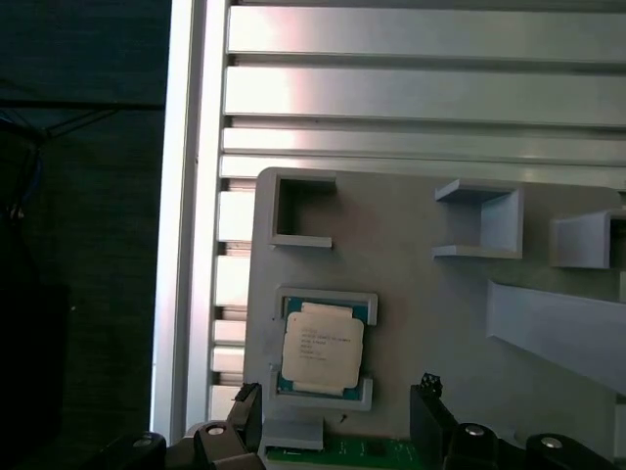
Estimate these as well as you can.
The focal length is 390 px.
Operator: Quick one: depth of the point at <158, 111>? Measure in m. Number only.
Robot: 1.102
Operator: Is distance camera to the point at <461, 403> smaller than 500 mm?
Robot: yes
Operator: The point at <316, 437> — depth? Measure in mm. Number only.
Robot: 208
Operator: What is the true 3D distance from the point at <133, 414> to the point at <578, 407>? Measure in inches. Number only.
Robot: 44.8
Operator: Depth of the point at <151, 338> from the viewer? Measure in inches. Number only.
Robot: 42.4
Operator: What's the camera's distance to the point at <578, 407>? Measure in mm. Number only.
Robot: 225
